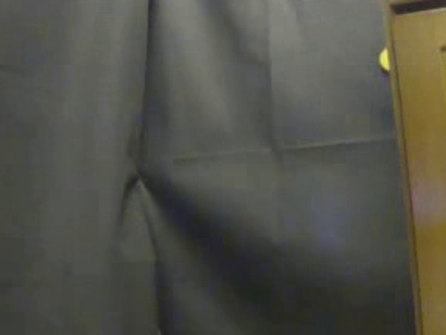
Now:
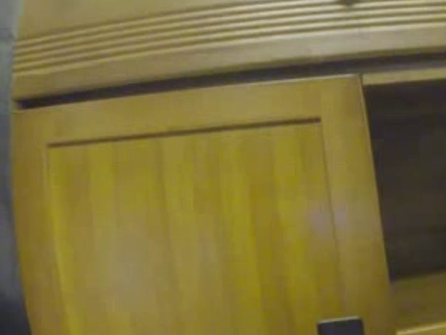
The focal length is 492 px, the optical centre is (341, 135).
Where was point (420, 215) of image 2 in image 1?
out of view
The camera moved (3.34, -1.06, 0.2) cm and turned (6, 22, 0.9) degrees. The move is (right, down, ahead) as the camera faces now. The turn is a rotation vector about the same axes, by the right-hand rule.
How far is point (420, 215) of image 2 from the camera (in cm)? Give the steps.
In image 1: out of view, so can't triangulate
Depth ≈ 69.5 cm
